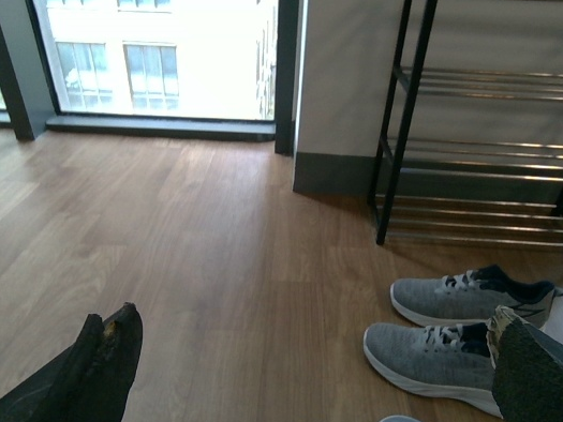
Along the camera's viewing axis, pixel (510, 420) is 8.9cm out.
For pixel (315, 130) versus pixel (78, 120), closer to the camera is pixel (315, 130).
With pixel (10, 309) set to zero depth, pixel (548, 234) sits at 26.9cm.
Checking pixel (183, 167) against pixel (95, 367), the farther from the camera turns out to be pixel (183, 167).
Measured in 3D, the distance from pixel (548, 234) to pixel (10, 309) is 115.2cm.
